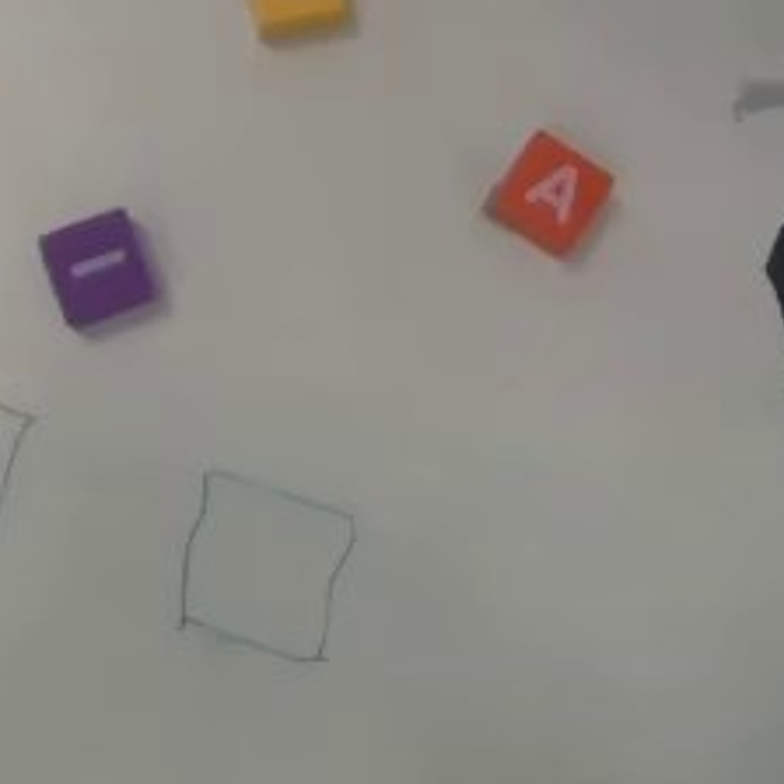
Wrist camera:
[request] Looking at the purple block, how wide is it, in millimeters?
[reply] 30
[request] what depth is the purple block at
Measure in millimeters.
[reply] 358
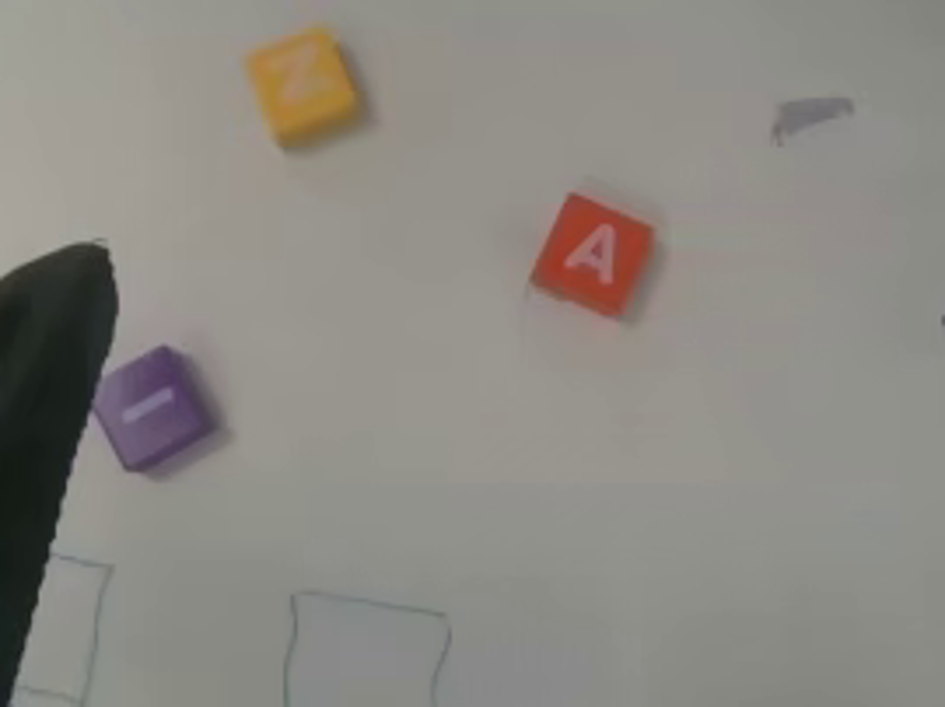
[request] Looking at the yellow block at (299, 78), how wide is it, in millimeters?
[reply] 29
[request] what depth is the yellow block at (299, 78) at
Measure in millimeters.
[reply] 368
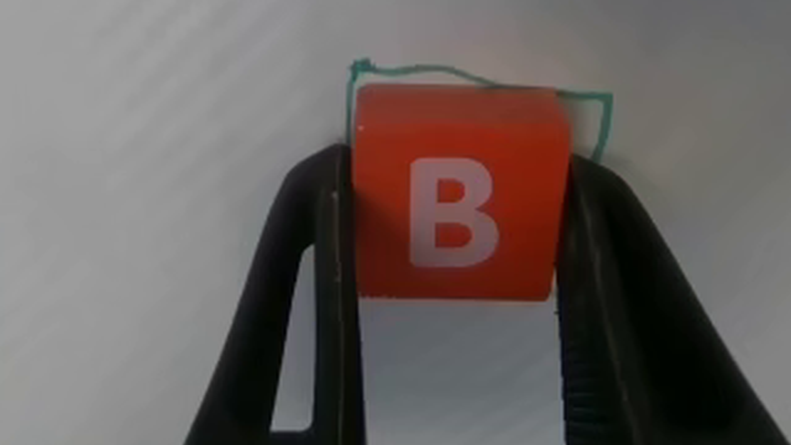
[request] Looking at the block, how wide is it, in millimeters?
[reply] 29
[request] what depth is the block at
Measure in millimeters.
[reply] 111
